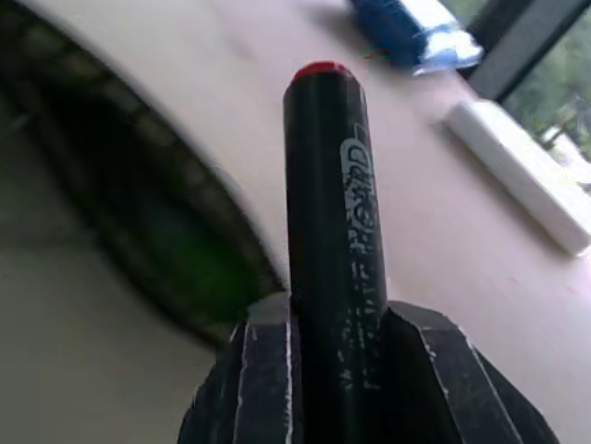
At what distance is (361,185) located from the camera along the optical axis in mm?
105

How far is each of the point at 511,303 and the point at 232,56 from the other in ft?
0.799

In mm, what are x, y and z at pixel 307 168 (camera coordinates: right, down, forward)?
(2, -10, 107)

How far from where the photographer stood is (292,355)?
7.3 centimetres

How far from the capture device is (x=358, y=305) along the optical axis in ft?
0.289

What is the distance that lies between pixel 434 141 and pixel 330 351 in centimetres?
41.9

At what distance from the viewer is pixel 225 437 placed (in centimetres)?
5.9

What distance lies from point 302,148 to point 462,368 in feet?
0.185

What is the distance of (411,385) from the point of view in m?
0.075

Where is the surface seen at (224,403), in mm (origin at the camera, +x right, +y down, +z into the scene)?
(-9, 22, 64)

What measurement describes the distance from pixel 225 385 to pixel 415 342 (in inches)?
1.14

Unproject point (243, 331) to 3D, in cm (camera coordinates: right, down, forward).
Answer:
(-0.8, 1.6, 8.0)

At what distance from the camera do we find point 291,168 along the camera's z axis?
111 millimetres

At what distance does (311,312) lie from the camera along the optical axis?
8.9 centimetres

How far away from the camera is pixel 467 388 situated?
0.216 ft

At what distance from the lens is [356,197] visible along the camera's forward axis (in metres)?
0.102

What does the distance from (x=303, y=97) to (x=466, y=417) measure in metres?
0.076
